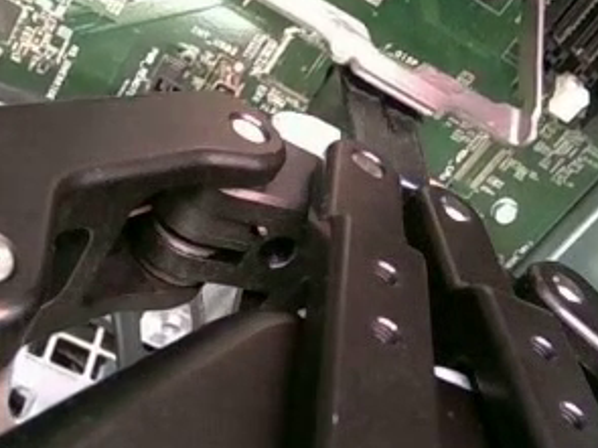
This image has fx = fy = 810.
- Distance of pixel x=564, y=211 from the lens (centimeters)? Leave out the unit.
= 23.2
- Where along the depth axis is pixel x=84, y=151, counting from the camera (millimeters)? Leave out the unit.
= 93
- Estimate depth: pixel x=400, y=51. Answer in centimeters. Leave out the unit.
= 20.4
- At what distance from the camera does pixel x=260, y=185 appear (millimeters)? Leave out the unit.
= 116
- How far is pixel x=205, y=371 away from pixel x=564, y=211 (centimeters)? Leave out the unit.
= 17.8
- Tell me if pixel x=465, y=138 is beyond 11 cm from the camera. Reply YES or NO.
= YES
